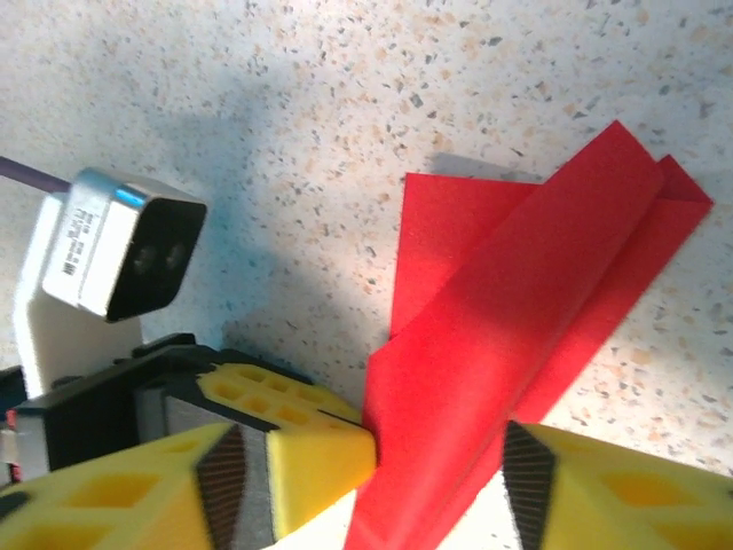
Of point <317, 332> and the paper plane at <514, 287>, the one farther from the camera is point <317, 332>.
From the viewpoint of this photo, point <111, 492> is 7.1 centimeters away.
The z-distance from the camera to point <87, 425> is 12.6 centimeters.
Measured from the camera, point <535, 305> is 11.8 centimeters away.
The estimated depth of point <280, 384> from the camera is 17.0 centimeters.
